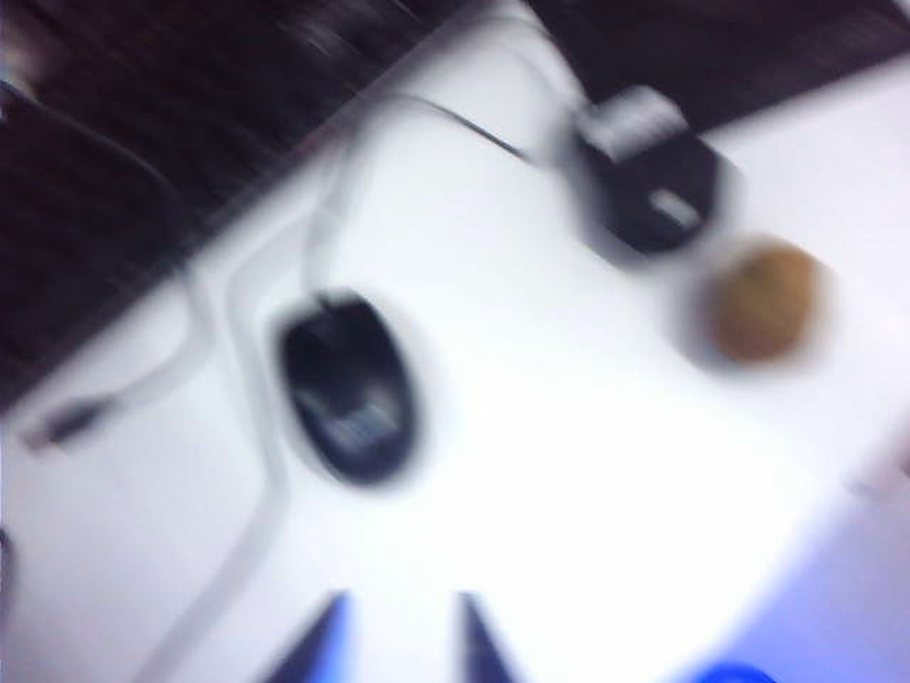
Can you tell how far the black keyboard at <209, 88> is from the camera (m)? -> 0.358 m
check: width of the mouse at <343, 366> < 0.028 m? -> no
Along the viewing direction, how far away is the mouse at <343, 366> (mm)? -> 318 mm
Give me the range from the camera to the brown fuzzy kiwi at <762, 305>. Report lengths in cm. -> 32.4 cm
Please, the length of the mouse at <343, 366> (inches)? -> 3.9 in
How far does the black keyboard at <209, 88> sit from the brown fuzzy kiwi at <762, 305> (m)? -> 0.316 m
